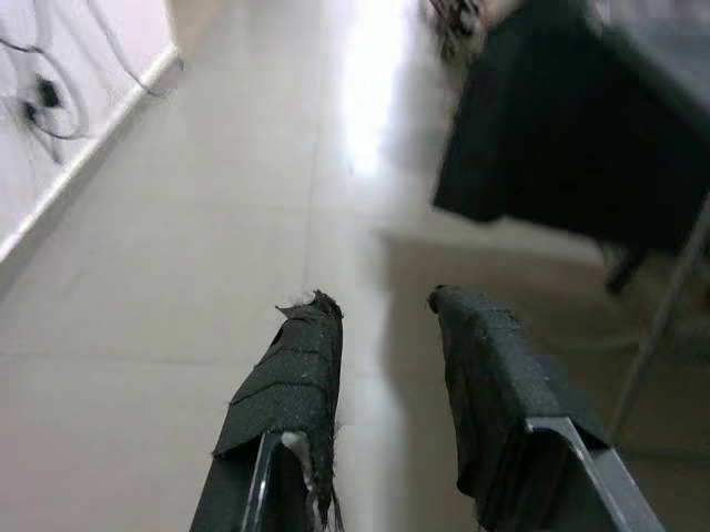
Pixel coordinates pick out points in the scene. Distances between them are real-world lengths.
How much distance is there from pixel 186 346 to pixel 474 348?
0.93 meters

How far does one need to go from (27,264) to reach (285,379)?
1167 millimetres

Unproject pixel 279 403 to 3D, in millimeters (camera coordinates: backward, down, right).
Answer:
(-65, 20, -11)

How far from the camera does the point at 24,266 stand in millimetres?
980

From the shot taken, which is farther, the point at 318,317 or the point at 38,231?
the point at 38,231

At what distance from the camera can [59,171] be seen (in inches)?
41.92

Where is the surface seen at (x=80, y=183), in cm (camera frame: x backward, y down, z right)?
(-114.2, -20.9, -71.0)

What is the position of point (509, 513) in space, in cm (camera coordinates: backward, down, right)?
(-6.8, 3.8, 2.3)

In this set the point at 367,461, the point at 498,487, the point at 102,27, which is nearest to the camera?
the point at 498,487

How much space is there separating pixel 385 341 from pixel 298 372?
91.6 cm

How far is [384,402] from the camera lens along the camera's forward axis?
0.88 m

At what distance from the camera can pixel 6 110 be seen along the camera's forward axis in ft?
2.92

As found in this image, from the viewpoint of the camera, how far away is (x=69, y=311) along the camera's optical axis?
3.084ft

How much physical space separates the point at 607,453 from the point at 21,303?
1154 mm

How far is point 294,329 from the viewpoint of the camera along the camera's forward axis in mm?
84

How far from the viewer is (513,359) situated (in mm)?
69

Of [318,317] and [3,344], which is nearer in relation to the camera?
[318,317]

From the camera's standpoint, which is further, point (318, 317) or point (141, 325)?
point (141, 325)

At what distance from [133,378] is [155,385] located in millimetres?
47

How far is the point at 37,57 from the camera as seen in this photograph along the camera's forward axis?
37.21 inches

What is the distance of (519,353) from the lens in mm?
71

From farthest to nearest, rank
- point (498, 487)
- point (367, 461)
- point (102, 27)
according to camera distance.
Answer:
point (102, 27) > point (367, 461) > point (498, 487)

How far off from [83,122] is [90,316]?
527mm
